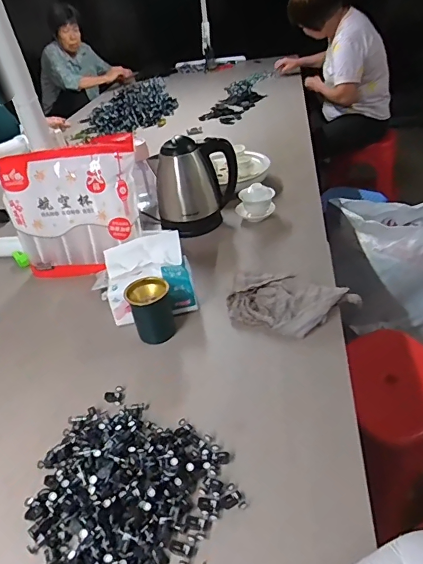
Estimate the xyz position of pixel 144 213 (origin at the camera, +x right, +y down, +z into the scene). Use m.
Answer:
(-0.188, -0.192, 1.190)

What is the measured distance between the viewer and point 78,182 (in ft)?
2.856

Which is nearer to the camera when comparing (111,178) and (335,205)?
(111,178)

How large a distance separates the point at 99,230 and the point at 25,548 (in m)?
0.606

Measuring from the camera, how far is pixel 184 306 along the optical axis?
0.811m

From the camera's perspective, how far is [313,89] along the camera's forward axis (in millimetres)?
2008

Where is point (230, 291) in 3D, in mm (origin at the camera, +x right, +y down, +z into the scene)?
(36, 19, 823)

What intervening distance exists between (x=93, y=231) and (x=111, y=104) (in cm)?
138.6

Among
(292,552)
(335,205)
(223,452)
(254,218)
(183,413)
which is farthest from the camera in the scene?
(335,205)

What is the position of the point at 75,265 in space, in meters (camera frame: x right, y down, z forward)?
(-0.311, -0.037, 0.969)

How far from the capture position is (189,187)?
1.031 m

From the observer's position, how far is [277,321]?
0.756m

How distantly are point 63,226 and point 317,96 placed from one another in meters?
1.573

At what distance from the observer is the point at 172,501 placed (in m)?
0.519

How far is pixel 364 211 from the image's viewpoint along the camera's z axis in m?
1.305

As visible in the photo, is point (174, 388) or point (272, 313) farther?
point (272, 313)

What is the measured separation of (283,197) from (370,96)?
1048 millimetres

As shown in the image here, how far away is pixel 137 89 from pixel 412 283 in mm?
1675

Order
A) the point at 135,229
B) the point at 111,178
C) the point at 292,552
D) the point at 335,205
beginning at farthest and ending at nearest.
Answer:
the point at 335,205 → the point at 135,229 → the point at 111,178 → the point at 292,552

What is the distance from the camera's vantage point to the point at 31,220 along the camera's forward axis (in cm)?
91.3

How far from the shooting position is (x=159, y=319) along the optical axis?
0.760m

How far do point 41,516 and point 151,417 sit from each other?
0.188 m

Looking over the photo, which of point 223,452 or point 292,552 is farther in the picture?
point 223,452
